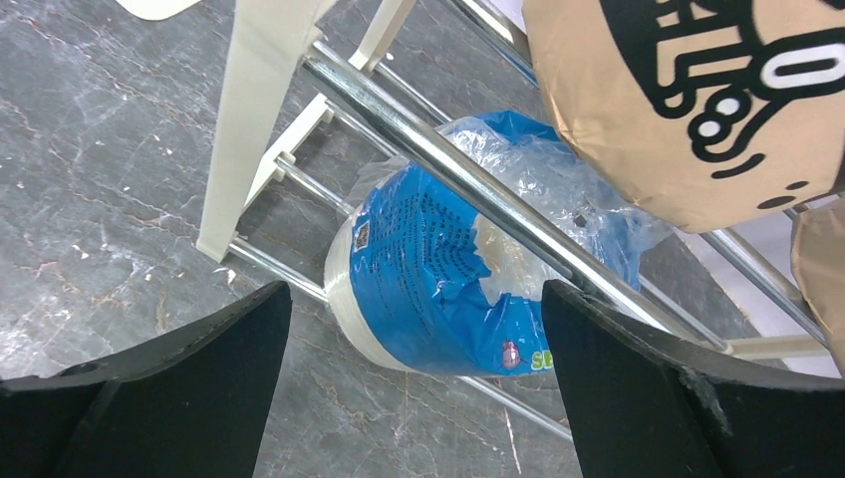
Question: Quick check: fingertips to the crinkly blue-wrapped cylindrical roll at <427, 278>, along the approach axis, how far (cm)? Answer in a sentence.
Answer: The fingertips would draw even with the crinkly blue-wrapped cylindrical roll at <427, 278> after a forward move of 0.6 centimeters.

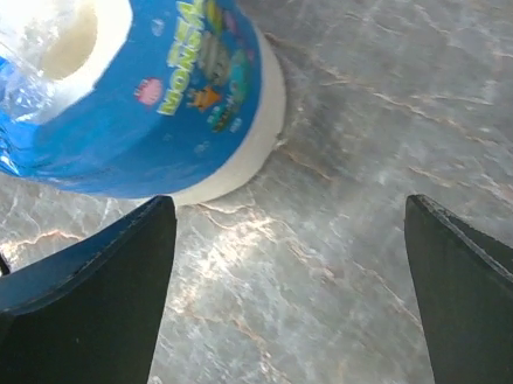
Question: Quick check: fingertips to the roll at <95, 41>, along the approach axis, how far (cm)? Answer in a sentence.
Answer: The fingertips would draw even with the roll at <95, 41> after a forward move of 3.3 centimeters.

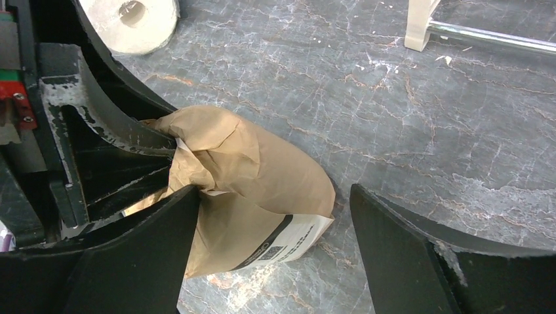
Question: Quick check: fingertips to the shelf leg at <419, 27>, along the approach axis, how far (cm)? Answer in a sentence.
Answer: The fingertips would draw even with the shelf leg at <419, 27> after a forward move of 15.0 centimeters.

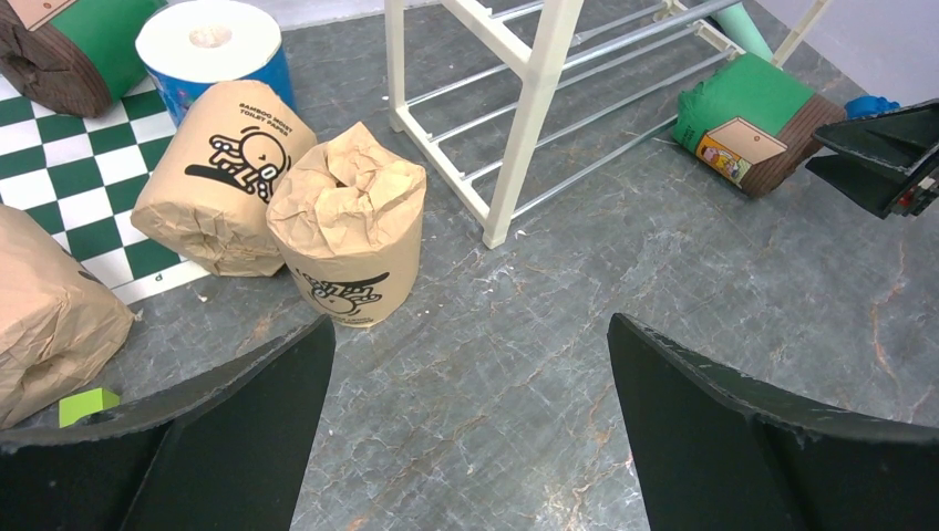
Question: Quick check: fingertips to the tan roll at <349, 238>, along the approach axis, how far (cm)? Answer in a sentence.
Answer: The fingertips would draw even with the tan roll at <349, 238> after a forward move of 12.6 centimeters.

